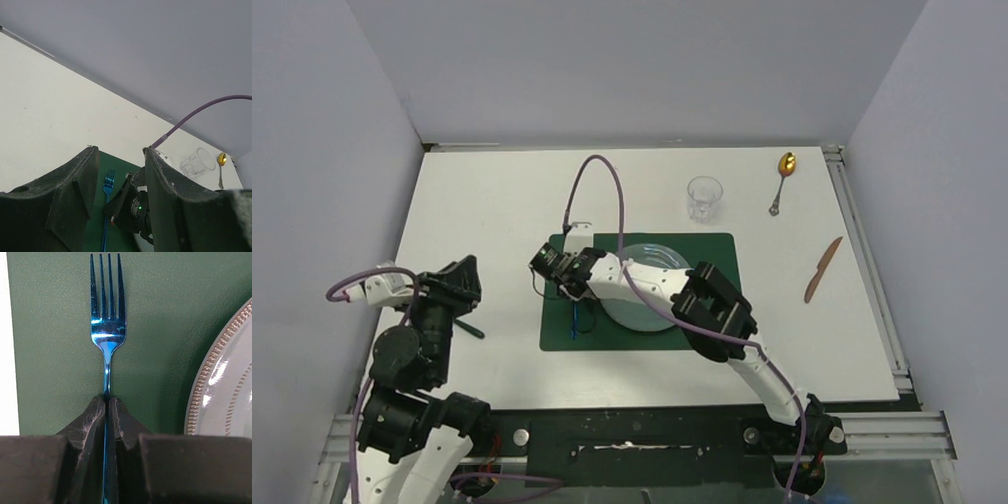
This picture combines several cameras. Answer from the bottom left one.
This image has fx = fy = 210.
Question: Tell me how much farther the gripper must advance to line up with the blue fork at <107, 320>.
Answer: 35 millimetres.

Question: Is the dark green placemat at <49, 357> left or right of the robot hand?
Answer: Left.

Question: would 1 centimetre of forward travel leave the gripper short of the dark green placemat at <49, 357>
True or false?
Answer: True.

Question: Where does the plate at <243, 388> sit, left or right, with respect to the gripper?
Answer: Right.

